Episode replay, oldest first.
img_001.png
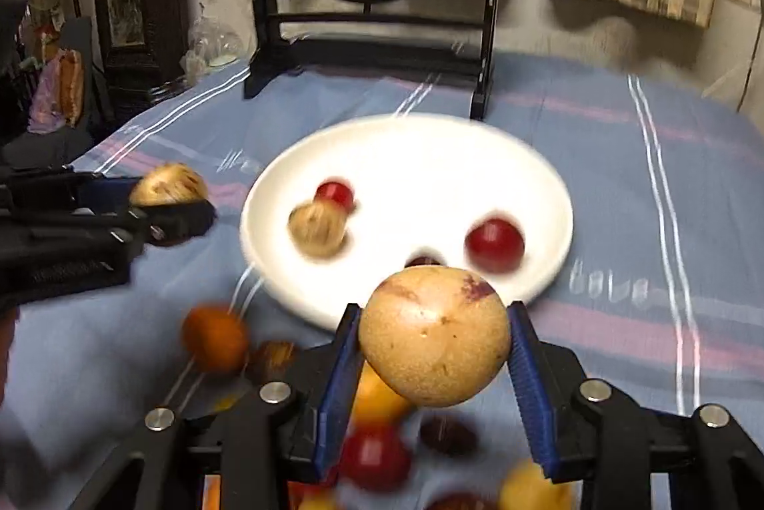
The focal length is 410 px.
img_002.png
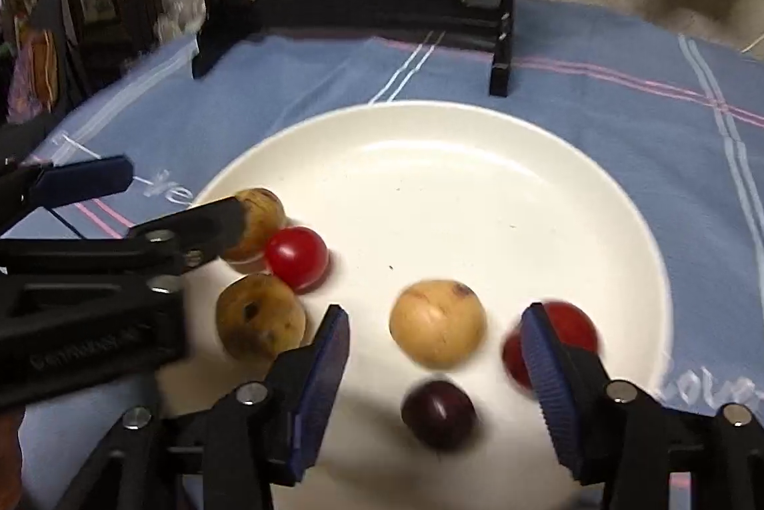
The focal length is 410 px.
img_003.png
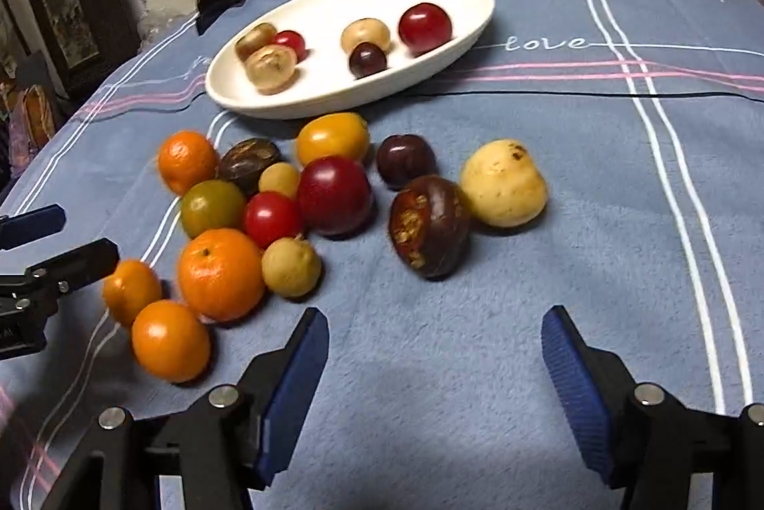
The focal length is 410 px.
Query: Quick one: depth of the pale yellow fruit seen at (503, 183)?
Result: 16.8 cm from the camera.
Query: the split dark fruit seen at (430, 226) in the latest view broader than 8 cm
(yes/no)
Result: no
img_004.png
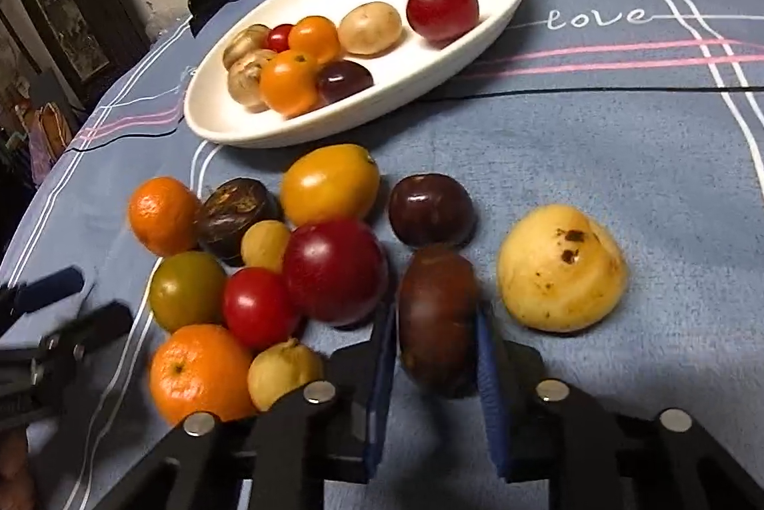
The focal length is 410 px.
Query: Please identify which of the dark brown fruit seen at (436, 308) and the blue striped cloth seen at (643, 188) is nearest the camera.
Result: The dark brown fruit.
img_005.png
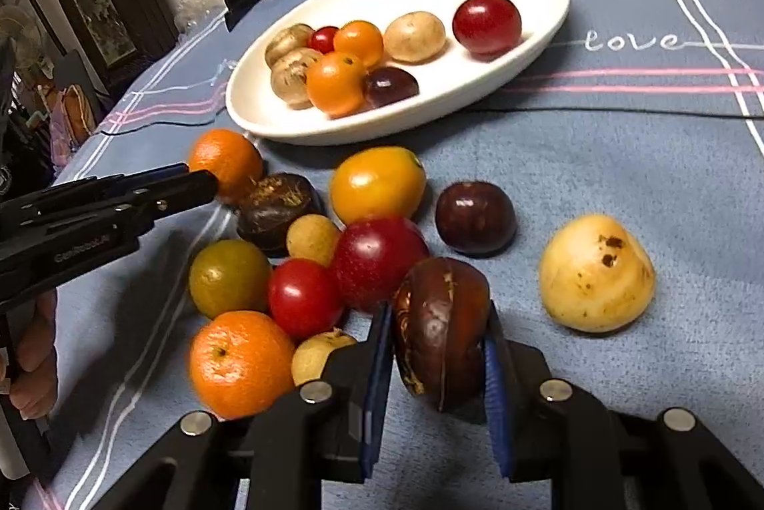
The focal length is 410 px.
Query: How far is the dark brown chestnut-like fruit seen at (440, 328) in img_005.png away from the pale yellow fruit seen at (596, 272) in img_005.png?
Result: About 5.1 cm apart.
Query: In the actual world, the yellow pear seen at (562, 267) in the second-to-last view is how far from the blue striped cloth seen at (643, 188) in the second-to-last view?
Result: Straight line: 6.3 cm.
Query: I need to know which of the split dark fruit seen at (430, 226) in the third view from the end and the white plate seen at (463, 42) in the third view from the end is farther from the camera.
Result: The white plate lies farther out.
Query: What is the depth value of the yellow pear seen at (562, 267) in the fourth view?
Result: Close to 10.5 cm.
